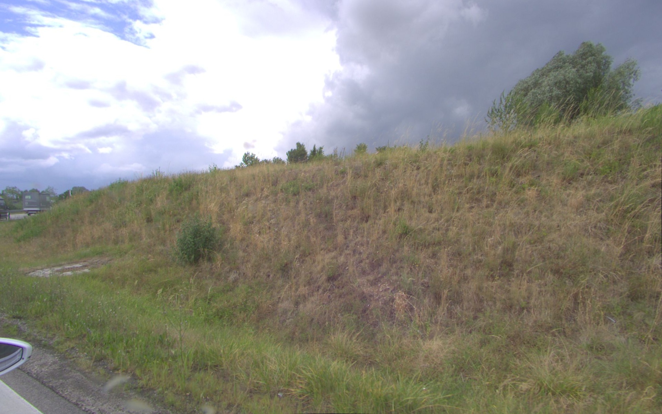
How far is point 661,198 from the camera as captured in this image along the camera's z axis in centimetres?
570

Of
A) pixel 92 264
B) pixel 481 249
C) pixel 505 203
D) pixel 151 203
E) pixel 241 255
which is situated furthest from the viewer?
pixel 151 203

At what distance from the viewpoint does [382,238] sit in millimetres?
7035

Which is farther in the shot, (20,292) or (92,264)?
(92,264)

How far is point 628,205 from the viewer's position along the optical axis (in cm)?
551

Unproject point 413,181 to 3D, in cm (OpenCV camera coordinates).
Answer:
(201, -74, 830)

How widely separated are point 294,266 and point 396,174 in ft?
12.0

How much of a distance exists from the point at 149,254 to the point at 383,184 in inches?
279

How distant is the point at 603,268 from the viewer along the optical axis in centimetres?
490

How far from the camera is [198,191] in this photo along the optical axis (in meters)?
12.7

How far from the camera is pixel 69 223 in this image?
1736cm

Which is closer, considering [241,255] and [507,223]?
[507,223]

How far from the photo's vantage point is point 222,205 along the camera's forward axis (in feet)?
37.2

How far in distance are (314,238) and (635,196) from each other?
5.84m

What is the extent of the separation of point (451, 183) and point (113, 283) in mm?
8105

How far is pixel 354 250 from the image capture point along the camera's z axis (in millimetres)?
7059

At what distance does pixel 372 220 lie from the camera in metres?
7.64

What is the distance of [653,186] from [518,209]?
2.22 metres

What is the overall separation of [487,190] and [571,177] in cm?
153

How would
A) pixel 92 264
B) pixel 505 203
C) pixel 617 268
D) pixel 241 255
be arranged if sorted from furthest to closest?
pixel 92 264, pixel 241 255, pixel 505 203, pixel 617 268

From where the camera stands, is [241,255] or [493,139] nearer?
[241,255]

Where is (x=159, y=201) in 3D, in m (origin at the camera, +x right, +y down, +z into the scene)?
(-6.81, -0.43, 13.41)

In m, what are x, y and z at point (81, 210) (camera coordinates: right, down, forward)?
(-12.82, -0.11, 17.39)
